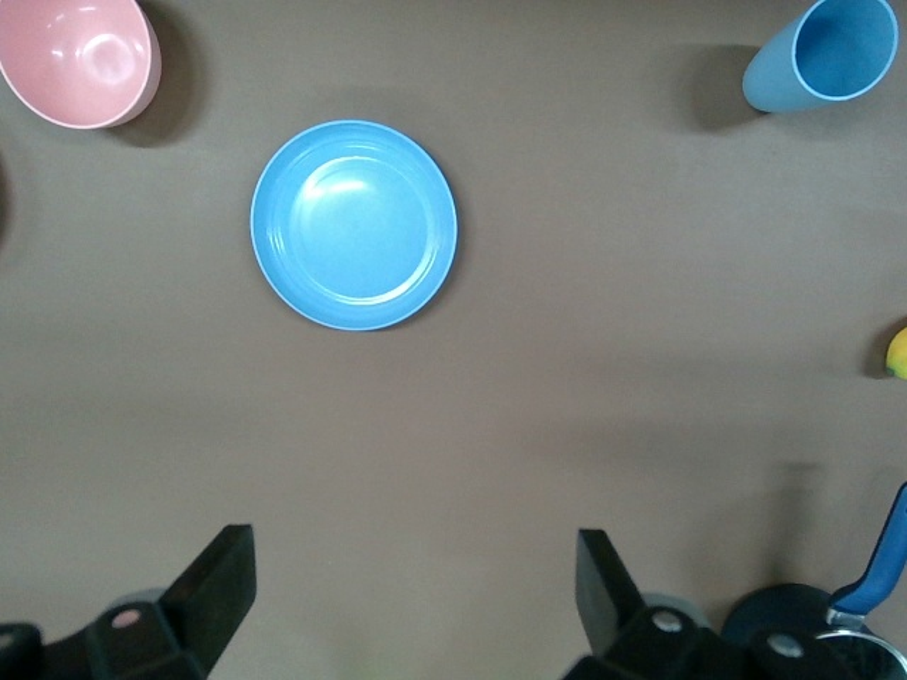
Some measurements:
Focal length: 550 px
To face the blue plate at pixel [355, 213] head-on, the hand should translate 9 cm left and 14 cm up.
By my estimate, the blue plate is 54 cm from the camera.
